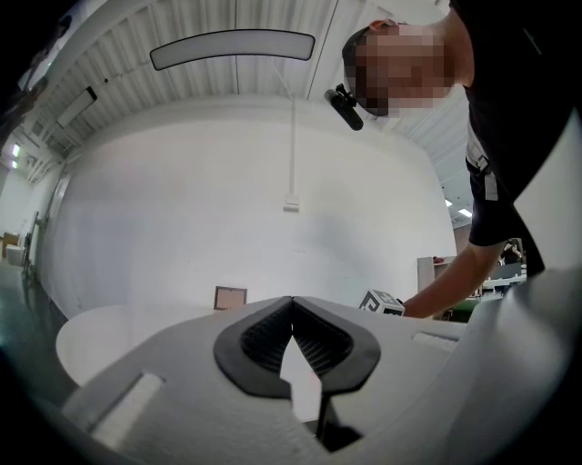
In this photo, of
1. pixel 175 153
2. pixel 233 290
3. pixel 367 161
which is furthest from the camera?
pixel 367 161

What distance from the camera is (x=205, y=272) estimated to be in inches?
25.59

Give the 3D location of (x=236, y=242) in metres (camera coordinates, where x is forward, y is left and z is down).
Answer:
(0.722, 0.304, 0.070)

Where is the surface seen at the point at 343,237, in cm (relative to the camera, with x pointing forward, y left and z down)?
(83.6, -32.4, 4.6)

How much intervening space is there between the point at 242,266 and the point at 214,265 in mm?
157

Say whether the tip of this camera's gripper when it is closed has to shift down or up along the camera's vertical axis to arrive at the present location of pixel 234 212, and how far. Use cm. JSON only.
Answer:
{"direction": "up", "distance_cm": 16.1}

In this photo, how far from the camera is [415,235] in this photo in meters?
0.97

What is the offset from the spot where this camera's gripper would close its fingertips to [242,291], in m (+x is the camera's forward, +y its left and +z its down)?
(0.541, 0.266, 0.267)

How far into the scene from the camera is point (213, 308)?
599 mm

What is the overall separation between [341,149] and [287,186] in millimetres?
662

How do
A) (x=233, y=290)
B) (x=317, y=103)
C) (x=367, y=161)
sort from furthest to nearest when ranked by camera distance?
(x=317, y=103), (x=367, y=161), (x=233, y=290)

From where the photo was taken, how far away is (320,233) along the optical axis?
2.676 ft

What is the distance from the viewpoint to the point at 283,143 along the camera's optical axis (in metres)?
0.97

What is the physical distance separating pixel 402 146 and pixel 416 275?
1.65 m

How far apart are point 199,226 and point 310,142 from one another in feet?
3.43

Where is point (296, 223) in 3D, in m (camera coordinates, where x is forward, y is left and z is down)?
(0.808, -0.023, -0.038)

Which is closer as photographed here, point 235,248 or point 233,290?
point 233,290

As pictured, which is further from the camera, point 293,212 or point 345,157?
point 345,157

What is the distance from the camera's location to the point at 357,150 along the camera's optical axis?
111.1cm

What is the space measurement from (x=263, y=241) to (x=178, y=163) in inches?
35.01

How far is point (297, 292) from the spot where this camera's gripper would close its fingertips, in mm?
655

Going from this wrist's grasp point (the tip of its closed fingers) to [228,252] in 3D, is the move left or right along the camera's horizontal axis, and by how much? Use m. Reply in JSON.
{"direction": "left", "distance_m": 0.353}

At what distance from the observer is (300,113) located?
3.723ft

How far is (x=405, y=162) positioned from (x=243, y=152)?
69.47 inches

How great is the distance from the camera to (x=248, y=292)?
2.171 feet

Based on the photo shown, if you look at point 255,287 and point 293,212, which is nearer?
point 255,287

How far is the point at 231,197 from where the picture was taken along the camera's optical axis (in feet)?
2.58
